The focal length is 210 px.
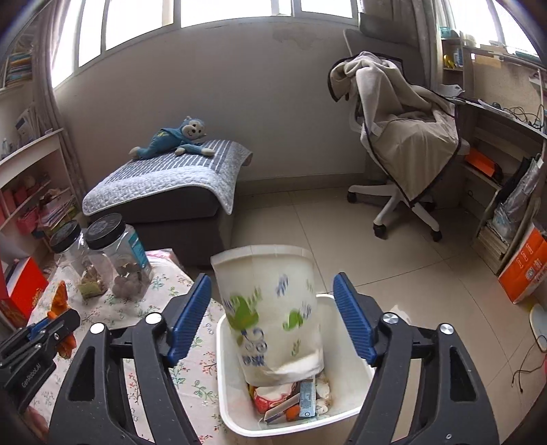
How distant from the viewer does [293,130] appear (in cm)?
109.3

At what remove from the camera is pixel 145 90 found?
82.1 cm

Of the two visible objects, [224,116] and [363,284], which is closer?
[363,284]

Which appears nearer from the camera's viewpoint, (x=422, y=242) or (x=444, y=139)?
(x=444, y=139)

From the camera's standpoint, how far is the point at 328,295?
1.148ft

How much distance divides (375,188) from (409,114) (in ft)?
1.54

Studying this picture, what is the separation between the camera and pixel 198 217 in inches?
24.04

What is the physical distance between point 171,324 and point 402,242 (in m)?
0.99

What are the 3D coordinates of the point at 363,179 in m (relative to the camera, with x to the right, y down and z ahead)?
(0.586, -0.291, 1.271)

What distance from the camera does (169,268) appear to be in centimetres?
43.2

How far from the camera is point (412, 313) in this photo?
1.797 ft

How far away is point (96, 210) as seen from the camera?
544 millimetres

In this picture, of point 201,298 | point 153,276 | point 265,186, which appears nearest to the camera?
point 201,298

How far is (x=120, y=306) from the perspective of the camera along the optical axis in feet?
1.08

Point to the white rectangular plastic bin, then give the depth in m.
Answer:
(227, 394), 0.224 m

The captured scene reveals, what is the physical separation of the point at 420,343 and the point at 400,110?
92.4 cm

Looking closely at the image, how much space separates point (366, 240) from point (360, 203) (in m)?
0.33

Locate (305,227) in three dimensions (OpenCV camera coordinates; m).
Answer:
(0.145, 0.015, 0.973)
